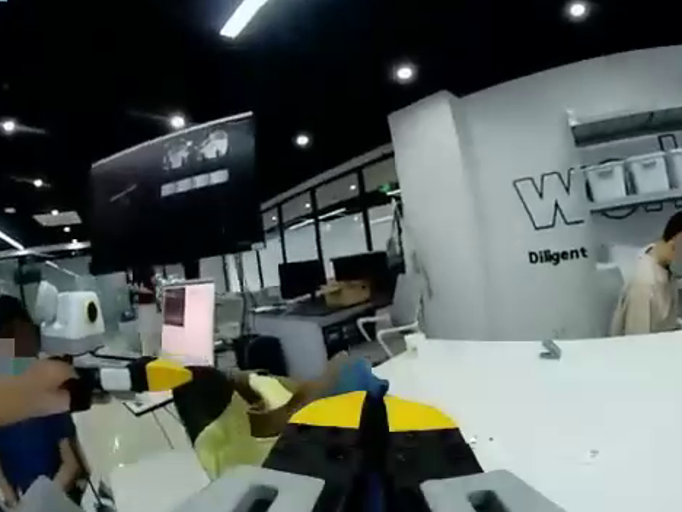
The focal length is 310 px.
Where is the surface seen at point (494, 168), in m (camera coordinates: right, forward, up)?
(1.393, 2.485, 0.804)

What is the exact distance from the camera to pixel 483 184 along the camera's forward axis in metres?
2.582

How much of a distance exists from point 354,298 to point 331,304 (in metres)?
0.205

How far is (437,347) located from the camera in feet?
3.544

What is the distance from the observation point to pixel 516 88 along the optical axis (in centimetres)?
222.0

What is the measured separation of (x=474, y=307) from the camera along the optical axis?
8.053ft

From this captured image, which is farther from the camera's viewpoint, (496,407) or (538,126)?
(538,126)

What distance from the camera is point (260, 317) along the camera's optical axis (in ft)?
9.350

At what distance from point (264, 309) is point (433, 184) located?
2076 mm

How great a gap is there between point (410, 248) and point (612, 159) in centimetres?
200.3

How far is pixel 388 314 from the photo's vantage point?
8.307 feet

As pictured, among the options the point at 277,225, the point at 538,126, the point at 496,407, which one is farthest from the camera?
the point at 277,225

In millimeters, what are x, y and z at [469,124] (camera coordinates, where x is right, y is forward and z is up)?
(1236, 2616, 1283)

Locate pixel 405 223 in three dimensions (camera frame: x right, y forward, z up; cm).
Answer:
(59.9, 280.1, 29.7)

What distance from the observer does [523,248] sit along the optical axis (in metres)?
2.358

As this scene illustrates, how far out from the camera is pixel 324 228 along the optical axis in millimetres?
4791

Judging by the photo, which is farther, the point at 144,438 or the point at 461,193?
the point at 461,193

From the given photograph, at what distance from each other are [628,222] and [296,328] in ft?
9.408

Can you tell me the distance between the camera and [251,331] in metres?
3.000

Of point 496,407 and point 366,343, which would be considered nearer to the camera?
point 496,407

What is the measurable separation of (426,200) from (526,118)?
4.101 feet

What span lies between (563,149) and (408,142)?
148.8cm

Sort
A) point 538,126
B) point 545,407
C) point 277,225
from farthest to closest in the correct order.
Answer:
1. point 277,225
2. point 538,126
3. point 545,407
